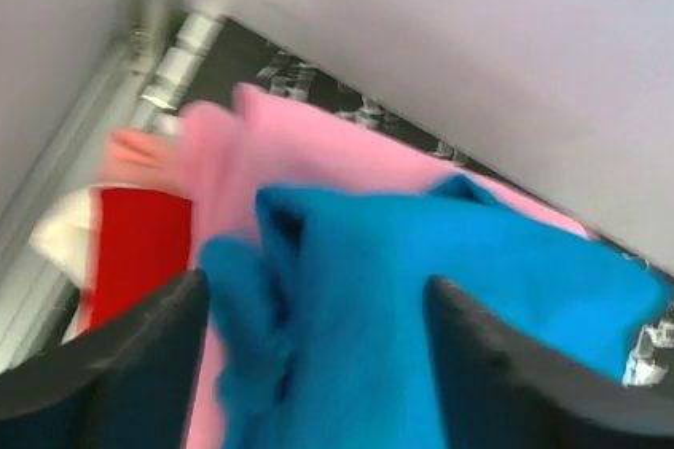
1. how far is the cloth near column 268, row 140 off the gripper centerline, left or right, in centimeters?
Left 1.8 centimeters.
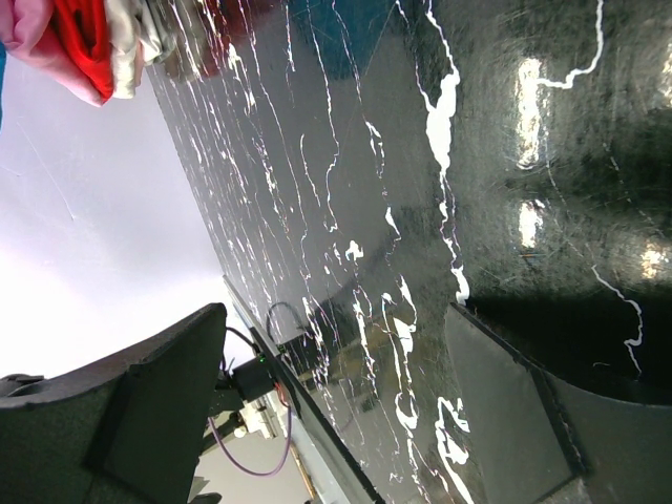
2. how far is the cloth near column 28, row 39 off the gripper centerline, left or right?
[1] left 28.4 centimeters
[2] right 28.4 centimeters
[1] left 28.4 centimeters
